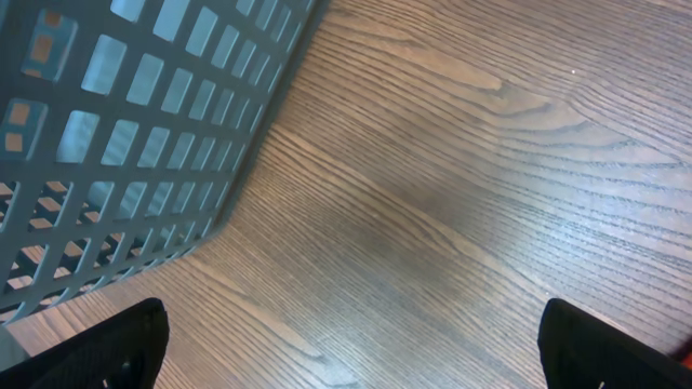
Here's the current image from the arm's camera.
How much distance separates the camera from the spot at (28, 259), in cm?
It's about 17.6 centimetres away.

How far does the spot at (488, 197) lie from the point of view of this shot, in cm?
The depth is 28.2 centimetres.

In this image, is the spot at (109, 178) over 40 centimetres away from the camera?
no

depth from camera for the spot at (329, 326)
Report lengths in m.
Estimated at 0.324 metres.

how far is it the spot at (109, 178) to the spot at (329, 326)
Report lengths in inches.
The distance is about 8.6 inches.

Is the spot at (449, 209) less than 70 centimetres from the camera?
yes

